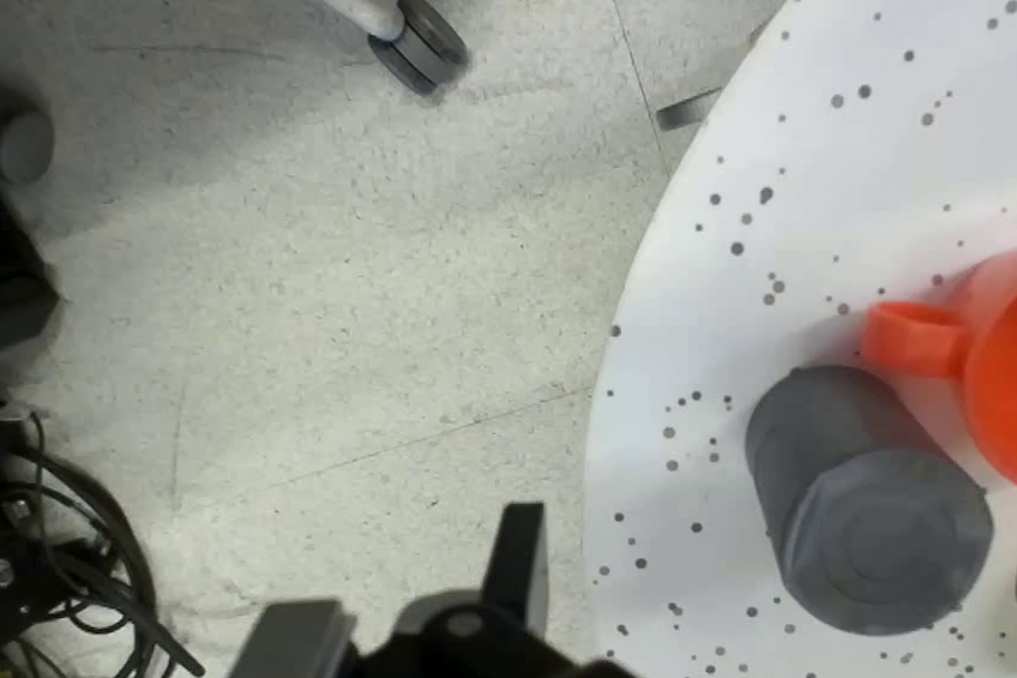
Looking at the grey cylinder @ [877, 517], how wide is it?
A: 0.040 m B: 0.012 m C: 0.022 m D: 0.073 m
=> A
